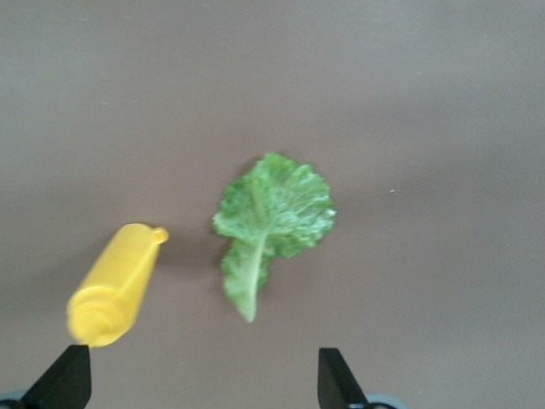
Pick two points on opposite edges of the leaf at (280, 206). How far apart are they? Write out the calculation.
Actual size ≈ 14.1 cm
Edge pixels: (224, 273), (312, 169)
Size in pixels = √((312 - 224)² + (273 - 169)²) = 136 px
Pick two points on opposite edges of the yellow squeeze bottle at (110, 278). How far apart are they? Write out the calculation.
Actual size ≈ 4.8 cm
Edge pixels: (93, 266), (141, 299)
Size in pixels = √((141 - 93)² + (299 - 266)²) = 58 px
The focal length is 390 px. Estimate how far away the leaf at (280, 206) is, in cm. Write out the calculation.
Depth = focal length × actual size / size in pixels = 390 × 14.1 / 136 = 40.4 cm
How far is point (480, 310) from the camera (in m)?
0.465
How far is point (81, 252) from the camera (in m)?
0.419
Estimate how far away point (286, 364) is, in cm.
47.8
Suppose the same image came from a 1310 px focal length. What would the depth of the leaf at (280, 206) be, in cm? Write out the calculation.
Depth = focal length × actual size / size in pixels = 1310 × 14.1 / 136 = 135.8 cm
